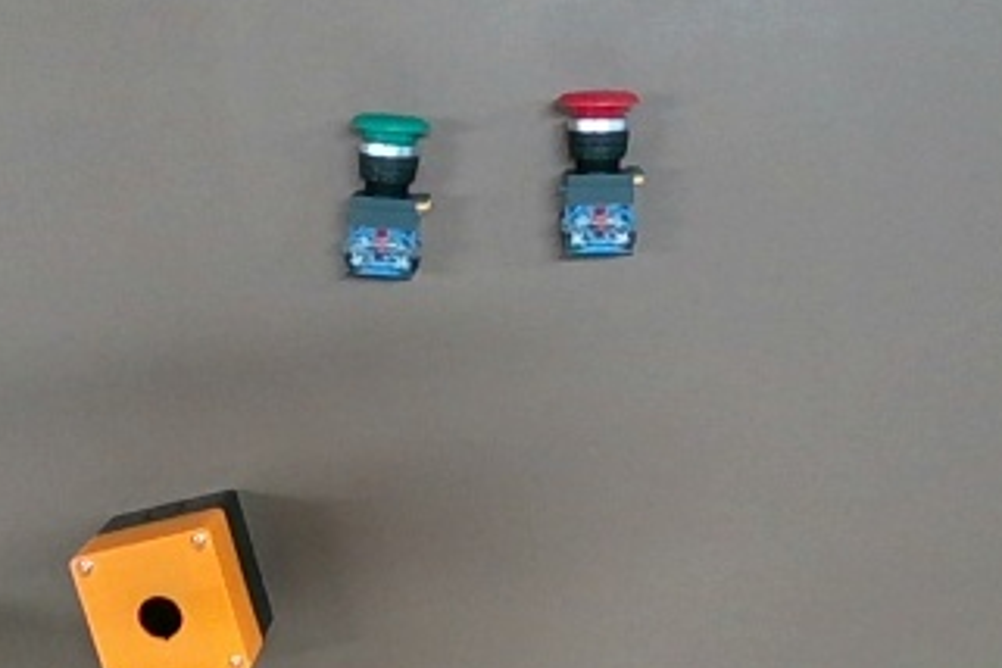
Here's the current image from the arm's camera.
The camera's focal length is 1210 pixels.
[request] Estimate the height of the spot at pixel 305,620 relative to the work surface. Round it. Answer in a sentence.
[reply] It's 0 cm up.
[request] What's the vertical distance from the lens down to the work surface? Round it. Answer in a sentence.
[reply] The camera is at 61 cm.
